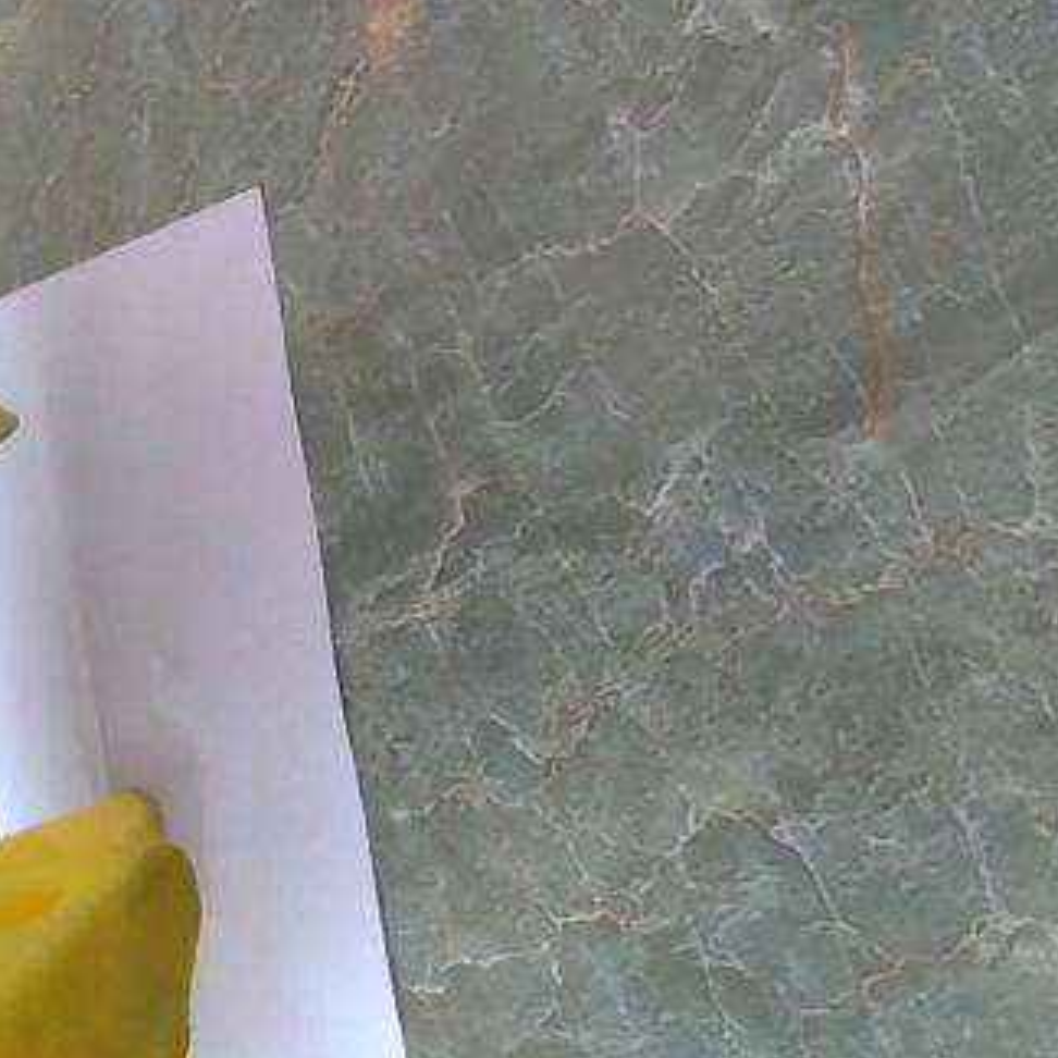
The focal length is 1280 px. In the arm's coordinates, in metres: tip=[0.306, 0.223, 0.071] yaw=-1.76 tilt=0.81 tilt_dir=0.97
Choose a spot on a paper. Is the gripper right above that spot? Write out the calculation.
Paper: pixel (135, 546)
Going straight down, the gripper lands at: (1046, 713)
Error right in the picture ≈ -0.208 m
Error up in the picture ≈ -0.018 m, ignoring height (the point only appears above the landing spot because of the viewpoint)
Picture right, in the arm's axes = (cos(yaw), sin(yaw)) = (cos(-1.76), sin(-1.76)) = (-0.188, -0.982)
Picture up, in the arm's axes = (-sin(yaw), cos(yaw)) = (0.982, -0.188)
Move = error right × picture right + error up × picture up = -0.208 × (-0.188, -0.982) + (-0.018) × (0.982, -0.188) = (0.021, 0.208) m
New position = tip + move = (0.306, 0.223) + (0.021, 0.208) = (0.327, 0.431) m
Distance to move = √(0.021² + 0.208²) = 0.209 m
Lined up (within 0.02 m)? 0.209 ≥ 0.02, so no
